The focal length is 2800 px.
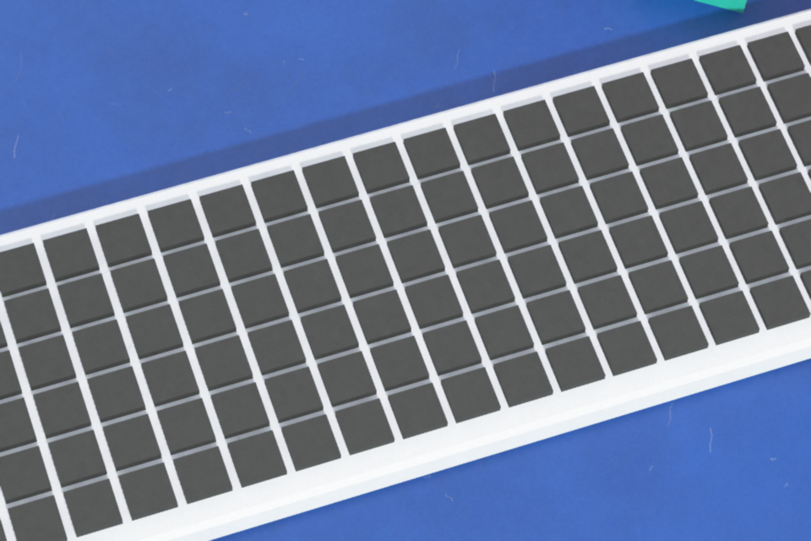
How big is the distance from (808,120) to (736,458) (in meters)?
0.13

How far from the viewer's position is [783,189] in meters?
0.99

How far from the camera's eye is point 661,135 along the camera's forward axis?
100.3 cm

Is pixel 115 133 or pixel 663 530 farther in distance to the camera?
pixel 115 133

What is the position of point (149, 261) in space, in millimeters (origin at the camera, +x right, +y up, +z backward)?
(-89, 3, -973)

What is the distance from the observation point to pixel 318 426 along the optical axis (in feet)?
3.10

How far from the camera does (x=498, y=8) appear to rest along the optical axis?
1.05m

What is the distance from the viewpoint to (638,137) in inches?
39.46

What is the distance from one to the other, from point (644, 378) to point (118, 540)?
187 mm

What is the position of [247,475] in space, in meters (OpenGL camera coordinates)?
(-0.053, -0.068, -0.934)

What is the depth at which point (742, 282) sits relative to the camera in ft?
3.21

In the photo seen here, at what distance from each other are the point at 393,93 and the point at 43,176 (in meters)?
0.13

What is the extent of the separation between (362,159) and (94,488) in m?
0.16

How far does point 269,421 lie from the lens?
3.098ft

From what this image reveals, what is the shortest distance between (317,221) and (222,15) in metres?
0.10

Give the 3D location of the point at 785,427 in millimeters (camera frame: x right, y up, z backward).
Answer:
(131, -54, -966)

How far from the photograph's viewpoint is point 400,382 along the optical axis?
95.3cm

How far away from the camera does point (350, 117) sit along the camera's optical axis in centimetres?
102.4

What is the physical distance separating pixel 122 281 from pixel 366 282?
8.4cm
